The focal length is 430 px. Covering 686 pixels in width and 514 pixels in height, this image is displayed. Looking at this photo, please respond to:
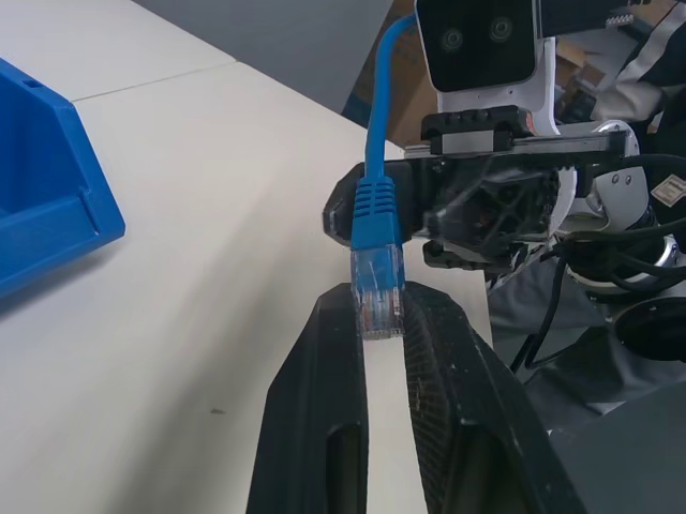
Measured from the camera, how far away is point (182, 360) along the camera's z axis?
0.20m

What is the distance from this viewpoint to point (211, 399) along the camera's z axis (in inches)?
7.65

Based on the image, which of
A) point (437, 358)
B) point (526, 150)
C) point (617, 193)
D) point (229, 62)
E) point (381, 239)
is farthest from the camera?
point (229, 62)

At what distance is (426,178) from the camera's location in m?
0.16

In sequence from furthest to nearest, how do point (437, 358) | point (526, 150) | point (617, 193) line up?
point (617, 193) > point (526, 150) > point (437, 358)

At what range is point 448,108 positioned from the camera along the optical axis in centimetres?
17.5

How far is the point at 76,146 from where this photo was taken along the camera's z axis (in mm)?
197

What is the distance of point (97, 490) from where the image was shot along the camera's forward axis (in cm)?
15.0

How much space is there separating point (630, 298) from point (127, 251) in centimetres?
34.6

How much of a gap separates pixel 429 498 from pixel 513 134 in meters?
0.12

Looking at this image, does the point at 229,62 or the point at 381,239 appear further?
the point at 229,62

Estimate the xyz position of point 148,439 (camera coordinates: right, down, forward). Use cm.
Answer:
(-8.0, 7.4, 17.1)

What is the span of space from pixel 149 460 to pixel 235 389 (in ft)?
0.16

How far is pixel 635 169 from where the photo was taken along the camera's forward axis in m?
0.26

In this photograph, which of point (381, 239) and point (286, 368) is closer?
point (286, 368)

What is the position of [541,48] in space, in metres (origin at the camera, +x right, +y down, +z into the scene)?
(0.071, -0.076, 0.150)

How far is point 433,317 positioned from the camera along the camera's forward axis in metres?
0.08

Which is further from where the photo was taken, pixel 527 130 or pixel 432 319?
pixel 527 130

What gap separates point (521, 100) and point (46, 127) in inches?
8.41

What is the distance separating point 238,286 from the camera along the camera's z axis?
254 mm

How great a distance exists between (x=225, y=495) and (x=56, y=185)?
6.60 inches

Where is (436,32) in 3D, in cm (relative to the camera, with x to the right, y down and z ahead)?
(3.4, -8.4, 15.5)

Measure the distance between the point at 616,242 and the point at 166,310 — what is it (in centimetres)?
29.0
